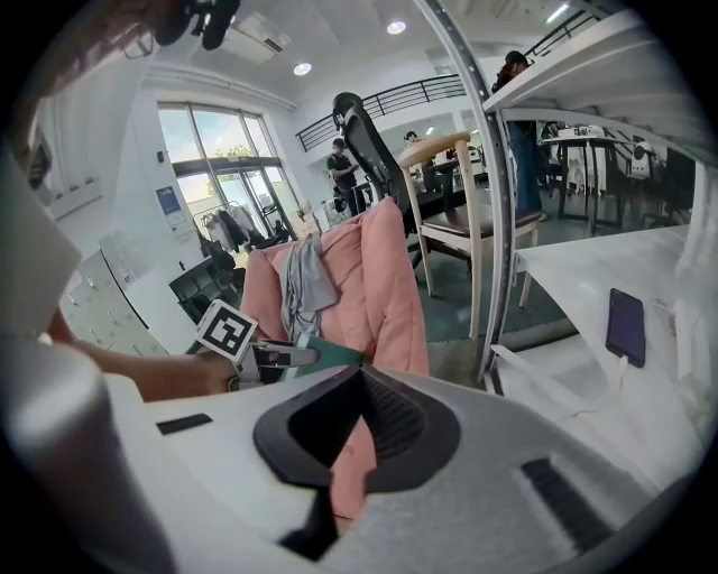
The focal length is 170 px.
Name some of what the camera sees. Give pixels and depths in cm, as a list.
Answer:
- wooden chair [460, 213]: 63.9 cm
- armchair [376, 280]: 41.4 cm
- book [336, 357]: 30.4 cm

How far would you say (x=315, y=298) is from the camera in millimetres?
549

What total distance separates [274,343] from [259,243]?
3360mm

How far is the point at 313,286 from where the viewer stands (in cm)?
53.3

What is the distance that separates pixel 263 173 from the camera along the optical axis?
386.2cm

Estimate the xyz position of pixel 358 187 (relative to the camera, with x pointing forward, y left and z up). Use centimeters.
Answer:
(230.9, 3.3, 138.9)

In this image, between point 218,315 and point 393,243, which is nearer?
point 218,315

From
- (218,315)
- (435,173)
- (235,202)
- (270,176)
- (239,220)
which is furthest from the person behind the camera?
(270,176)

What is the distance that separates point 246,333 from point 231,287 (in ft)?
10.31

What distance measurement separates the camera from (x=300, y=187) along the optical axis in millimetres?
4787

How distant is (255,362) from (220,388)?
0.261 ft

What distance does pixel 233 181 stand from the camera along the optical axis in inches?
123.02

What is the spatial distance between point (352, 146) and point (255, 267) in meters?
0.97

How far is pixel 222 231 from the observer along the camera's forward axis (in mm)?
2389

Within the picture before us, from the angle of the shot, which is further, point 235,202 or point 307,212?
point 307,212

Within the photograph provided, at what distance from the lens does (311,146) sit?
193.60 inches

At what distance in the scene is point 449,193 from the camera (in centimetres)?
75.8

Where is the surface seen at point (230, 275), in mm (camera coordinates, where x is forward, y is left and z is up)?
(2552, 2288, 116)
